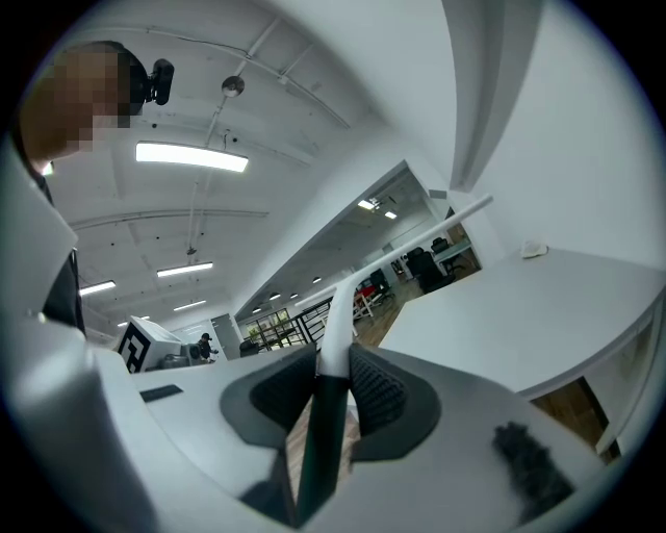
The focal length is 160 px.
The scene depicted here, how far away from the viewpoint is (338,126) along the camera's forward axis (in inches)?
77.99

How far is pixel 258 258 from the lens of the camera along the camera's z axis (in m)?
3.91

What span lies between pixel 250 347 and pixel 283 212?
8.679ft

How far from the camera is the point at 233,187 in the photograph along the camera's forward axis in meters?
2.24

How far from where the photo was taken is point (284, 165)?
7.629 ft

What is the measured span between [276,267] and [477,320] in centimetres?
355.7

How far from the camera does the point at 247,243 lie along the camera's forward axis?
4.09 meters

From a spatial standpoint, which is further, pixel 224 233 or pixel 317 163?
pixel 224 233

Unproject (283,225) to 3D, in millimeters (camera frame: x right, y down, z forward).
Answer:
(-1076, -871, 3105)

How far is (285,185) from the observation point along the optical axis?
9.200 ft

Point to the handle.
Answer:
[321,416]

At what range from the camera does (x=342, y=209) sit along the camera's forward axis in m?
2.24

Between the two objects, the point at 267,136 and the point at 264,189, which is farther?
the point at 264,189

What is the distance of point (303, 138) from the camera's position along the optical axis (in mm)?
1992

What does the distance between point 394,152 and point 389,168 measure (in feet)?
0.71

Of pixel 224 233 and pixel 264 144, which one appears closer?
pixel 264 144

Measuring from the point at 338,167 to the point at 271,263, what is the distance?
2.58 meters

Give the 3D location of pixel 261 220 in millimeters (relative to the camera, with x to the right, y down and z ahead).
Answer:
(-1783, -1143, 3509)
